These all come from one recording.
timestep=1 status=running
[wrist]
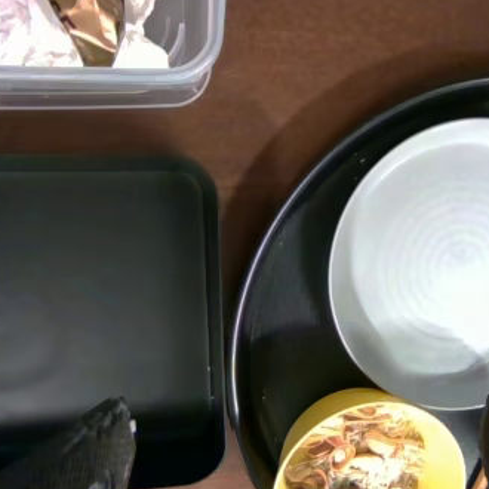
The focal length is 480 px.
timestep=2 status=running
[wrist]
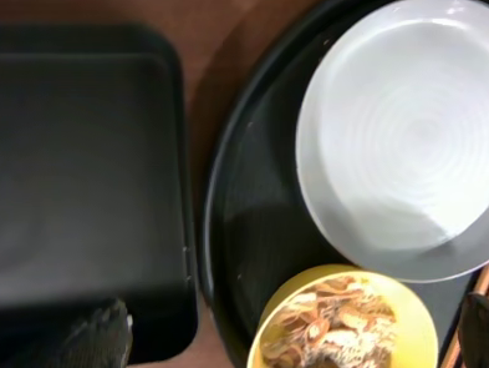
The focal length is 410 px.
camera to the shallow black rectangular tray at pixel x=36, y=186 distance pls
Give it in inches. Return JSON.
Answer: {"value_in": 9.3}
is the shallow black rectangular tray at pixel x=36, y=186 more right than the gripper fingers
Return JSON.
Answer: {"value": false}
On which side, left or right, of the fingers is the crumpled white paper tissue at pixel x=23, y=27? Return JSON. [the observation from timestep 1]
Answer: {"value": "left"}
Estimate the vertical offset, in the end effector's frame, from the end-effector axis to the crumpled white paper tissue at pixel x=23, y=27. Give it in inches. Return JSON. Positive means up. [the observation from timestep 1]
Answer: {"up_in": 2.7}
